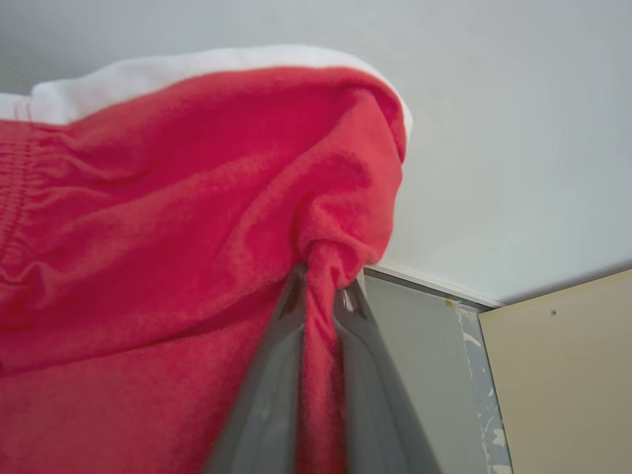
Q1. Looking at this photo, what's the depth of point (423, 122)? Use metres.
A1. 0.394 m

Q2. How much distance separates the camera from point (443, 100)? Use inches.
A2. 14.5 in

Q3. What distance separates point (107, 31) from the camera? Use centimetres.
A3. 31.7 cm

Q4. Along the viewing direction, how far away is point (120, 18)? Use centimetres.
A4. 31.0 cm

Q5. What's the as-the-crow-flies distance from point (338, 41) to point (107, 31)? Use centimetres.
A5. 21.7 cm

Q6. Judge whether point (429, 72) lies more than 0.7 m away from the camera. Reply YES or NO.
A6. NO

